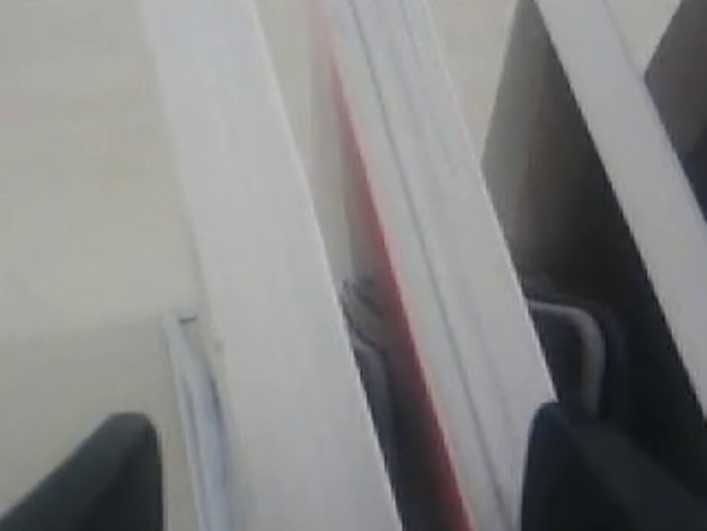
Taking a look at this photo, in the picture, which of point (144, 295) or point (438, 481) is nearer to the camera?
point (438, 481)

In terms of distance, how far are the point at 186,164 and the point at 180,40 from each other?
2.2 centimetres

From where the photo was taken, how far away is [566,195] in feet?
0.61

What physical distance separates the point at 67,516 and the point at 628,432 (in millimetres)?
110

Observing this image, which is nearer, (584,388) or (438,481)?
(438,481)

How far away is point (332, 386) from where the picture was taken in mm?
144

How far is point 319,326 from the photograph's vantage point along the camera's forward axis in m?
0.15

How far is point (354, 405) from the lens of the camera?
14.3 cm

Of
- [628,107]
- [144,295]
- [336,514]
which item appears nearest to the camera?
[336,514]

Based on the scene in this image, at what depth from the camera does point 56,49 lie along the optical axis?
16.52 inches

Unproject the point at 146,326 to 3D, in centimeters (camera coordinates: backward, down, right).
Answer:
(-37.2, 2.1, -7.1)

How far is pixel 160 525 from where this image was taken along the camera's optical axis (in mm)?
118

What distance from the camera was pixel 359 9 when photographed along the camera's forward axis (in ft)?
0.57

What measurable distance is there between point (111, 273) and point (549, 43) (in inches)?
9.29

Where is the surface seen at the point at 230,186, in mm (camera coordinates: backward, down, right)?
(-157, -11, -18)

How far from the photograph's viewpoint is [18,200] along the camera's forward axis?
0.39 meters

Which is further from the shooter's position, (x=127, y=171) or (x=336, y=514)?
(x=127, y=171)

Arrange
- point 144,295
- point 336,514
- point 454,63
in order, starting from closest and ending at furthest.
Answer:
point 336,514 < point 144,295 < point 454,63

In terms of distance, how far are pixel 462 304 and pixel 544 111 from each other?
5.3cm

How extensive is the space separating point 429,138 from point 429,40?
0.02m

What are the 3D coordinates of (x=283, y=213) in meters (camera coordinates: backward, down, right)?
(-0.156, -0.007, -0.010)

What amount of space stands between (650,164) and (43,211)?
0.27m

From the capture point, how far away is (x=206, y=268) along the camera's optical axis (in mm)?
151
